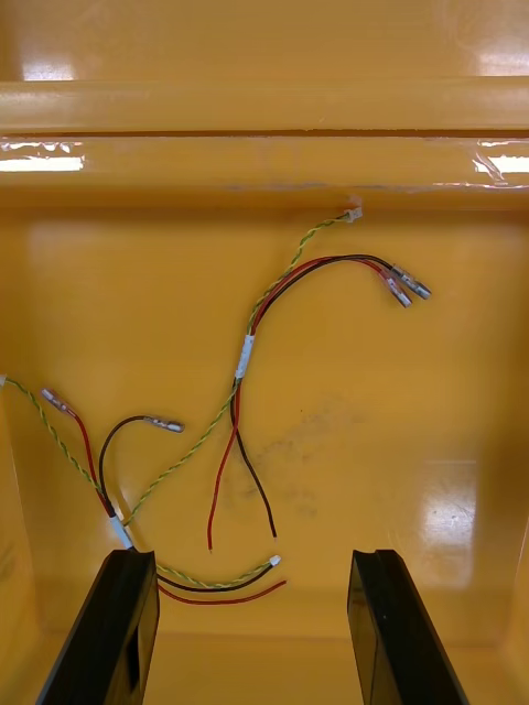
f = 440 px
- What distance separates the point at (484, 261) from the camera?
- 0.212 meters
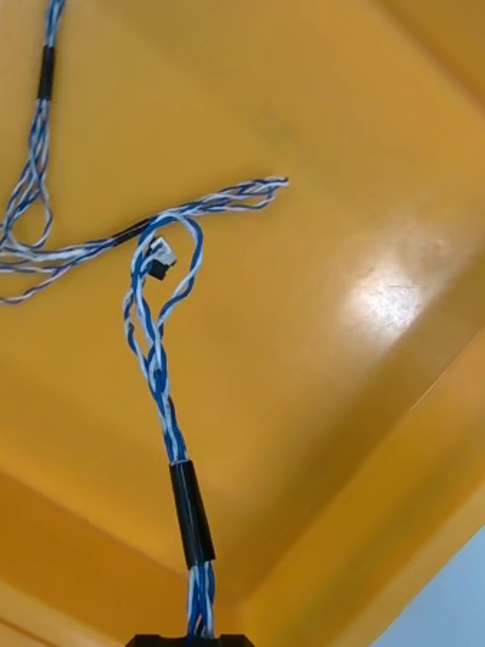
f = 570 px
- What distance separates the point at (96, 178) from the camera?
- 0.243 meters
